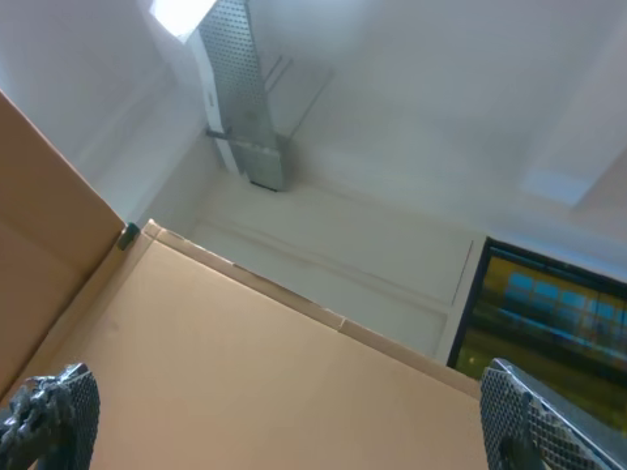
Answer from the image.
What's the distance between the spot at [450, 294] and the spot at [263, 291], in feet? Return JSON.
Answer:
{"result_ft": 6.8}
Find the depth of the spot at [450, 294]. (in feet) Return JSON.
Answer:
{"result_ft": 9.0}
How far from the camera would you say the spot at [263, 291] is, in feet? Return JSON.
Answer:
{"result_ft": 3.1}
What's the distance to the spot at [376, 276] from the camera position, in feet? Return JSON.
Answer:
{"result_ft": 9.3}
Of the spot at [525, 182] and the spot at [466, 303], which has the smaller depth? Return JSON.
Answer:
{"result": "spot at [525, 182]"}
